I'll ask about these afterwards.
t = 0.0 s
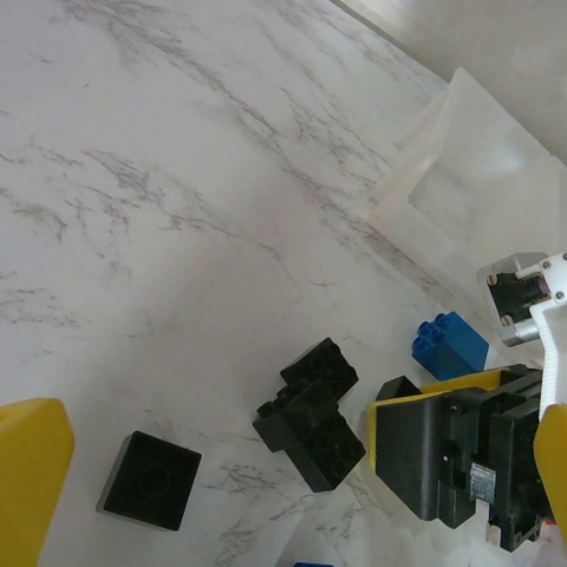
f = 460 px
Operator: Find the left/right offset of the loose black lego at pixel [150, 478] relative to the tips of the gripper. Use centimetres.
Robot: left: 6.3 centimetres
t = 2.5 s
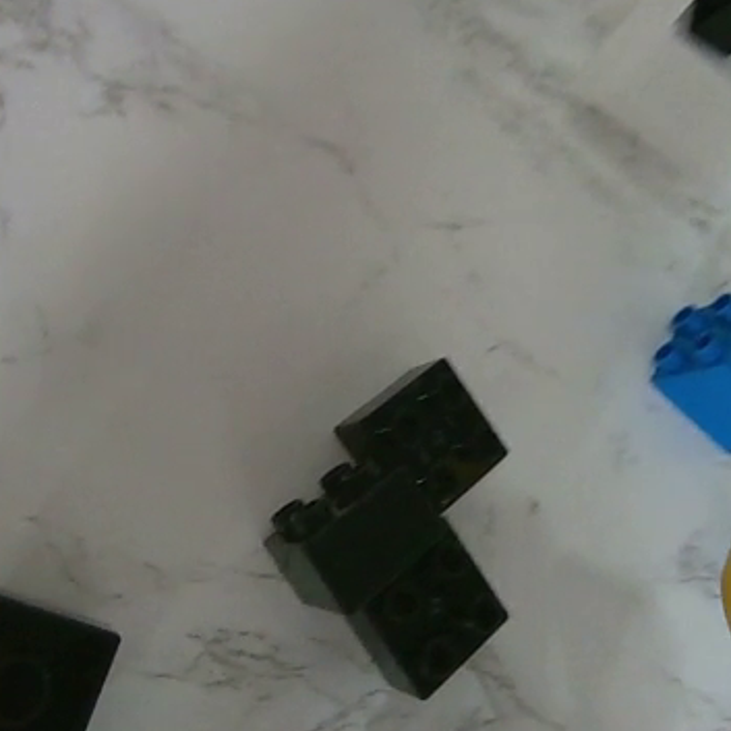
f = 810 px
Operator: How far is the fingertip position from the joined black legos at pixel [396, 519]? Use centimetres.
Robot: 9.6 centimetres
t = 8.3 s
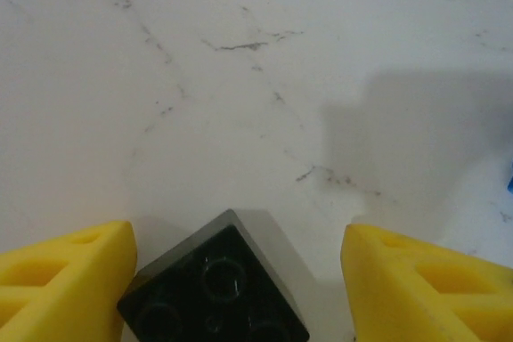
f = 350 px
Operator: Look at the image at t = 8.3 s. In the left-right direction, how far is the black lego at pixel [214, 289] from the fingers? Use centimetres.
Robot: left: 0.5 centimetres
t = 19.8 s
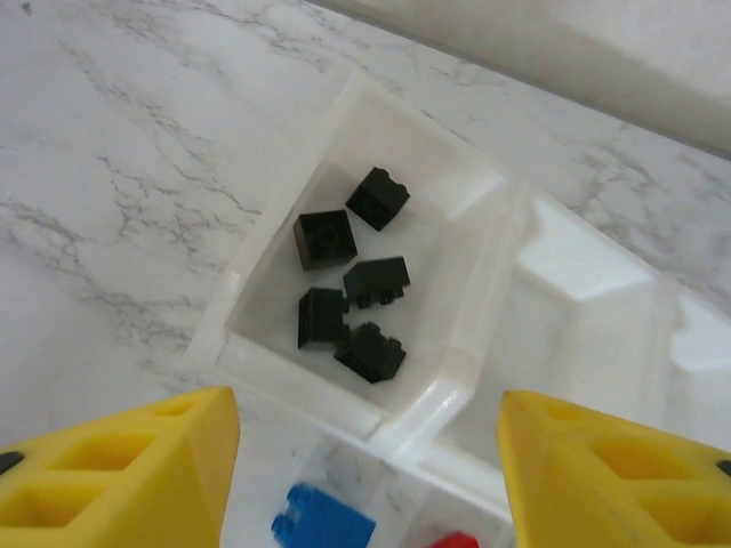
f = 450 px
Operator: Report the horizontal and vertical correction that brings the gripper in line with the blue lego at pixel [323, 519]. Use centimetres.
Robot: left: 2.3 centimetres, then down: 14.4 centimetres
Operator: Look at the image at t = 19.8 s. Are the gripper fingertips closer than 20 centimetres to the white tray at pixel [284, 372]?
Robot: yes
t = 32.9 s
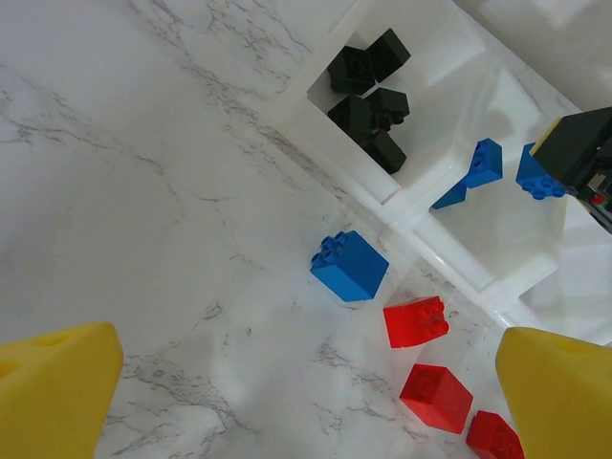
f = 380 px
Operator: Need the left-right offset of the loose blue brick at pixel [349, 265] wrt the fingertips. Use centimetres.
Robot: right: 2.6 centimetres
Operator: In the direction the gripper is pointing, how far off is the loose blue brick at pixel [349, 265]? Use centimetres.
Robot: 13.8 centimetres
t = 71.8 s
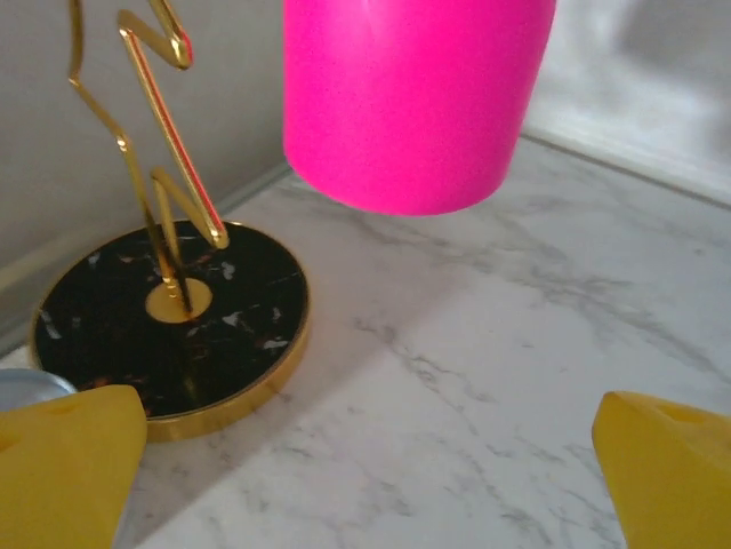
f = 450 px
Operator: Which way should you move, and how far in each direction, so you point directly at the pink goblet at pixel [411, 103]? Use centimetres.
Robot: right: 1.1 centimetres, then up: 5.2 centimetres
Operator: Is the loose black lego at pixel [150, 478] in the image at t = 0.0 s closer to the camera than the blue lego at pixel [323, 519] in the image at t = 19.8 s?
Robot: yes
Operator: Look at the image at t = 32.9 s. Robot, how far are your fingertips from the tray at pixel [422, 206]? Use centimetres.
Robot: 20.3 centimetres
